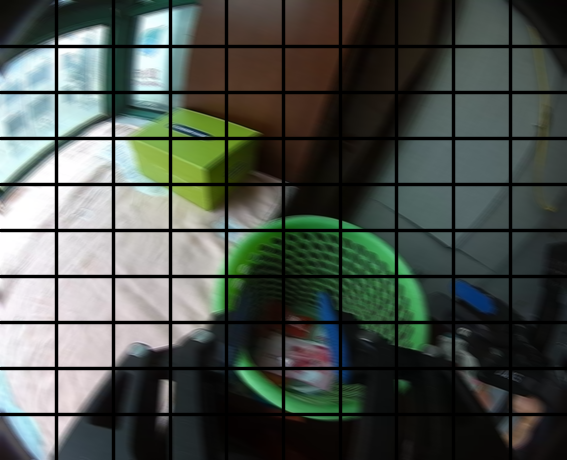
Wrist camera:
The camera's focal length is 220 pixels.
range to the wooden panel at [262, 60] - 10.8 inches.
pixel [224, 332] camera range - 3.2 inches.
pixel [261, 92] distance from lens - 12.5 inches.
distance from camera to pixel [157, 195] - 13.2 inches.
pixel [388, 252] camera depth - 12.0 inches.
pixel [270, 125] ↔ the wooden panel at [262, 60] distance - 5.0 inches.
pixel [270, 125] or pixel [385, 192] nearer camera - Pixel [270, 125].
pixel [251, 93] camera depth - 12.8 inches.
